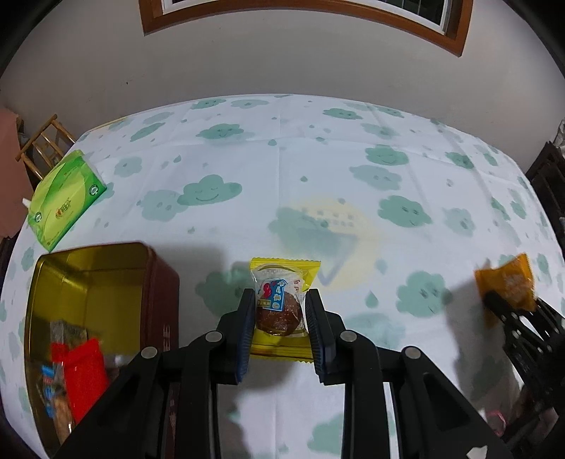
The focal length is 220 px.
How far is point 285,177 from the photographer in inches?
8.99

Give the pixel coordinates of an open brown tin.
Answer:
[92,282]

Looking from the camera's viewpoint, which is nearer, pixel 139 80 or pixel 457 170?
pixel 457 170

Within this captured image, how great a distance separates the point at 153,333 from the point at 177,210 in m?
0.134

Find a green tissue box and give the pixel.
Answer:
[65,201]

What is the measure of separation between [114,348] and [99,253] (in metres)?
0.085

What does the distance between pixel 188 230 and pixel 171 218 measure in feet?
0.093

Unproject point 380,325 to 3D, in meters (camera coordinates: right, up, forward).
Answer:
(0.079, -0.068, 0.151)

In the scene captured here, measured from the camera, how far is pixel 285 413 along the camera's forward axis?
0.387 feet

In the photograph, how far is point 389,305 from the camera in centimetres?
15.9

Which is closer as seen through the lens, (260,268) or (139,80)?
(260,268)

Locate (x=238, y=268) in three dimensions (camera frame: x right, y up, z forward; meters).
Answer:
(-0.036, -0.024, 0.176)

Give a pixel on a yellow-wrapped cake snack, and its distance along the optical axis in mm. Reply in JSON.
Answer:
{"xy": [281, 307], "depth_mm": 106}

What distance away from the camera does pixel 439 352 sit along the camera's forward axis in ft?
0.439

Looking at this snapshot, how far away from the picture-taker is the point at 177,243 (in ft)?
0.612

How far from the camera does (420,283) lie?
0.168m

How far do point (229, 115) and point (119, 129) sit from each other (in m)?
0.258

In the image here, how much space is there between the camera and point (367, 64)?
2.314 ft

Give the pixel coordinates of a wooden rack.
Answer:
(42, 144)

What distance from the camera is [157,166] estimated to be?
244 millimetres
